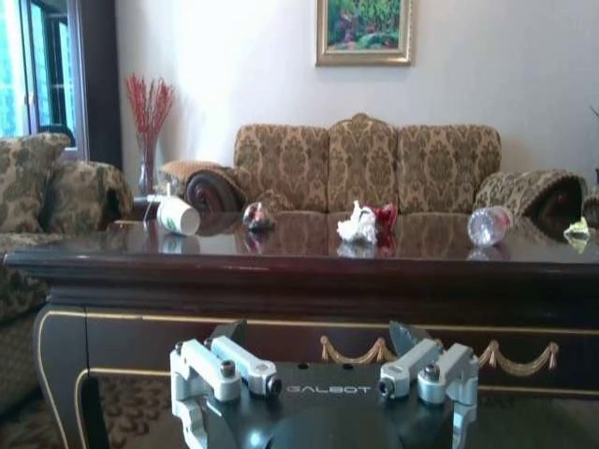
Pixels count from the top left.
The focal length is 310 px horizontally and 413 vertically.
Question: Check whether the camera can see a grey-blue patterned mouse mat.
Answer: no

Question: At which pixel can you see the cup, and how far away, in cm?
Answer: (175, 214), 76 cm

